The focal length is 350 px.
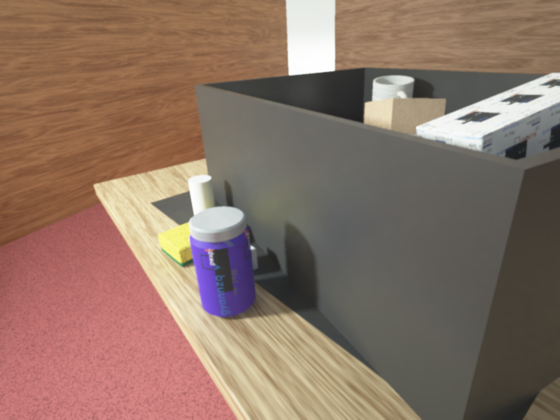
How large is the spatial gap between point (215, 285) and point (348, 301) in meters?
0.14

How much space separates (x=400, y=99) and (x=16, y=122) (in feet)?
8.46

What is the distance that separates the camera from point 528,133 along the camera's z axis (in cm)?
29.5

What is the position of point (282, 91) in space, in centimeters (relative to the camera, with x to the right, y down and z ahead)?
(0.5, -24.4, 73.0)

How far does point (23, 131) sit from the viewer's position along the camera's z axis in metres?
2.29

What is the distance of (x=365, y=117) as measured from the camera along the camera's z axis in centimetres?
55.4

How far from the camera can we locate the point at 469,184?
0.20m

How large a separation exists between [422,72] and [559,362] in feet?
1.76

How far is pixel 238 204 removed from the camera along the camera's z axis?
0.59 meters

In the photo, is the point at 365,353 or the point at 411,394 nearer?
the point at 411,394

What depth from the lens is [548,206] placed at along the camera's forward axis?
191 mm

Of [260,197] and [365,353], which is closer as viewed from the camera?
[365,353]

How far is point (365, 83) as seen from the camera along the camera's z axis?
0.81 metres

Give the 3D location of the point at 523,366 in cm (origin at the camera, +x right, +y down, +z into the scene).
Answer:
(18.0, 11.5, 26.2)

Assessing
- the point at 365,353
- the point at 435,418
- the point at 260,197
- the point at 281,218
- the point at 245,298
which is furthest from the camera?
the point at 260,197

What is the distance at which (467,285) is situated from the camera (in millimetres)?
214

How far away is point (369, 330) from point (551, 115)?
0.24 m

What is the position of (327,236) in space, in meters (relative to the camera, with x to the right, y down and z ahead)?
(0.047, 0.027, 0.350)

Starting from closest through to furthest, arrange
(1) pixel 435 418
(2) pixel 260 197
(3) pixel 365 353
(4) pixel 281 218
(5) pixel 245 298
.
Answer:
(1) pixel 435 418 → (3) pixel 365 353 → (5) pixel 245 298 → (4) pixel 281 218 → (2) pixel 260 197

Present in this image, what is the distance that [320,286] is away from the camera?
0.39 metres

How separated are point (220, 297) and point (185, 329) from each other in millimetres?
65

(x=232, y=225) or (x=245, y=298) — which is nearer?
(x=232, y=225)

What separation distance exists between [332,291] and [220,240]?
12.7cm
